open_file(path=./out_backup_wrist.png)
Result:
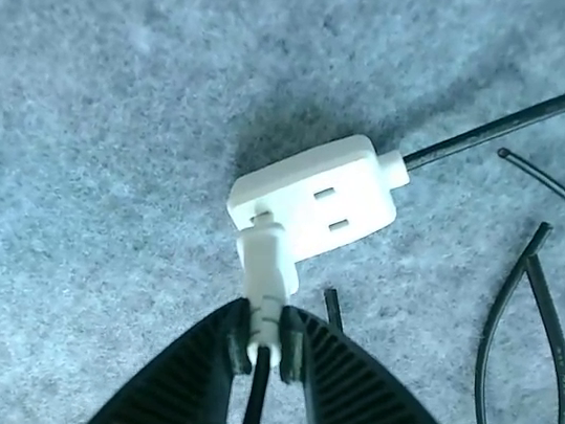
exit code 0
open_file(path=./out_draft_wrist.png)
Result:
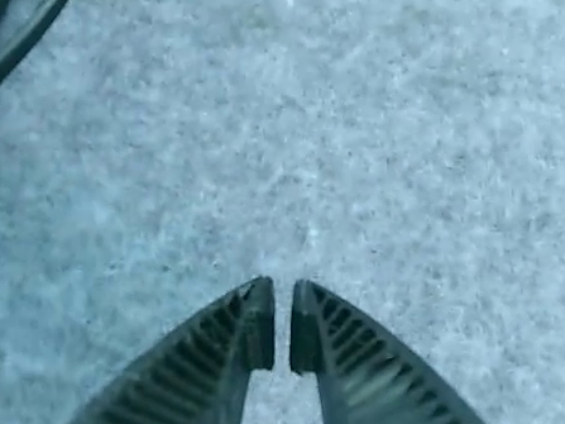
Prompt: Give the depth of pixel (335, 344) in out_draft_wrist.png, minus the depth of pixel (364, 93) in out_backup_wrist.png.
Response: -37 millimeters.

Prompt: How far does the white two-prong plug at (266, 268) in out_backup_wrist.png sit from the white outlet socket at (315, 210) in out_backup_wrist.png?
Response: About 26 millimeters.

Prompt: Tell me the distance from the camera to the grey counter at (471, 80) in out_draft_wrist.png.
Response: About 170 millimeters.

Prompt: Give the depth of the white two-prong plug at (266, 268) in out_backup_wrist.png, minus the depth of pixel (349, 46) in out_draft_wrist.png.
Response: -41 millimeters.

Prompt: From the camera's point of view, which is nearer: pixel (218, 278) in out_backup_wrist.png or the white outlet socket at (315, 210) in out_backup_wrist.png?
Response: The white outlet socket at (315, 210) in out_backup_wrist.png.

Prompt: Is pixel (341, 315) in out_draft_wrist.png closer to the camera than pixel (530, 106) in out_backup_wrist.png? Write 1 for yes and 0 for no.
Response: 1

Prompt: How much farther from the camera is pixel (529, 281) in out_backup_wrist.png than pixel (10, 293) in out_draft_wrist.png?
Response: 22 millimeters.

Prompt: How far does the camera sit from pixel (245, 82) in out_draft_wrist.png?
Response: About 163 millimeters.

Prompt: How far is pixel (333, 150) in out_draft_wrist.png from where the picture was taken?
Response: About 160 millimeters.

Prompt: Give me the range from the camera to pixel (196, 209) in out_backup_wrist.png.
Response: About 164 millimeters.

